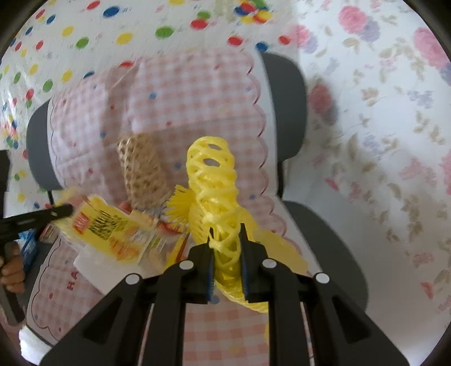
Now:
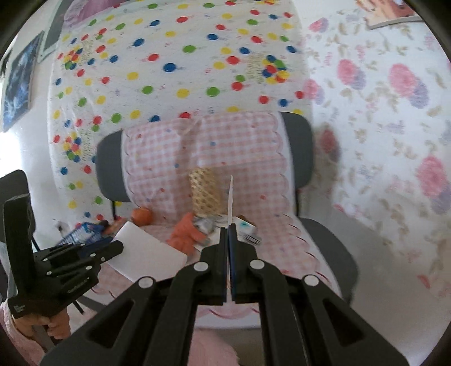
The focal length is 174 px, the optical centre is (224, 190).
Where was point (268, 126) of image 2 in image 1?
[239, 67]
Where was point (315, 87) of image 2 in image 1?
[306, 33]
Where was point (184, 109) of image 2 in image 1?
[124, 58]
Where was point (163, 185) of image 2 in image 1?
[91, 164]
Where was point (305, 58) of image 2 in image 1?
[293, 2]
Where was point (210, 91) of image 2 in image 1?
[160, 32]
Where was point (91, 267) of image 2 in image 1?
moved
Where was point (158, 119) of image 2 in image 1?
[90, 75]
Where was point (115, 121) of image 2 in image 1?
[47, 90]
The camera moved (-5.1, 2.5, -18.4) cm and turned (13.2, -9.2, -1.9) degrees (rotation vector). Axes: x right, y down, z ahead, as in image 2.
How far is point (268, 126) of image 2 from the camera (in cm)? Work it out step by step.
Match in image 1: (239, 67)
Lens distortion: too large to triangulate
Estimated depth ≈ 52.1 cm
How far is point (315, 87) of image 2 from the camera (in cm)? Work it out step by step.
Match in image 1: (306, 33)
Lens distortion: too large to triangulate
Estimated depth ≈ 62.0 cm
